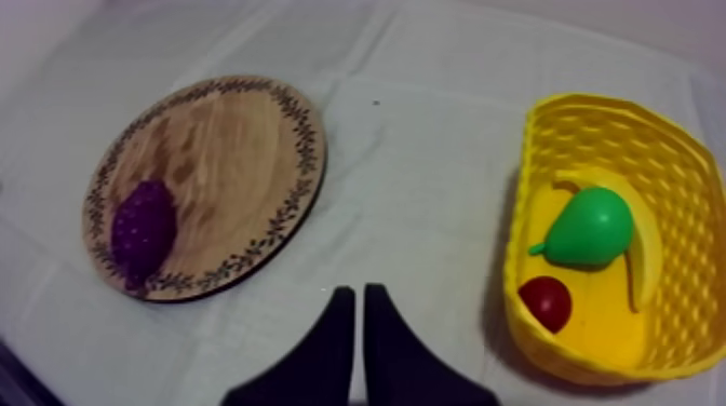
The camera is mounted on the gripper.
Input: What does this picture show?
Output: A gripper is over a white-covered table that holds a round wooden board with a purple toy fruit on it and a yellow basket of toy fruit.
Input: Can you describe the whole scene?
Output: A round wooden board with a dark leafy border sits on the left of a white cloth, with a bumpy purple toy fruit on it. On the right is a yellow basket holding a green pear, a banana and a red fruit. The dark fingers of a gripper reach in from the bottom edge.
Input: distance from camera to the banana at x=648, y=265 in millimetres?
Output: 303
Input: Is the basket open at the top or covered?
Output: It is open at the top.
